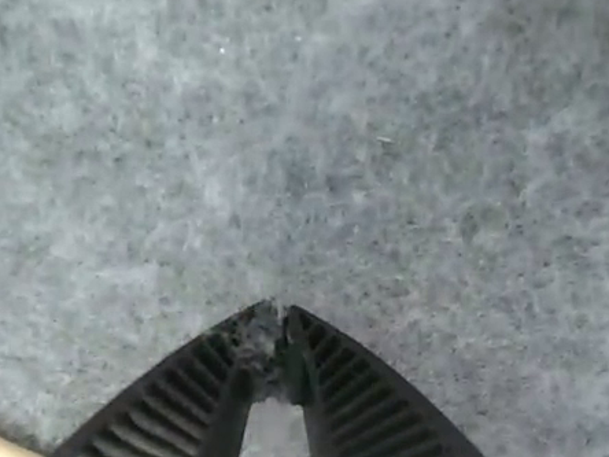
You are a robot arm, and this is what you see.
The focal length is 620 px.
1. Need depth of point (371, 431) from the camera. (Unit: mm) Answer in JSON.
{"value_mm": 97}
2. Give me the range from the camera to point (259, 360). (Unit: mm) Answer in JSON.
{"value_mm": 118}
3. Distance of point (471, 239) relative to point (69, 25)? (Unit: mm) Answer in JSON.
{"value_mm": 93}
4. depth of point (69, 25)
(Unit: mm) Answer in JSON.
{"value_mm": 122}
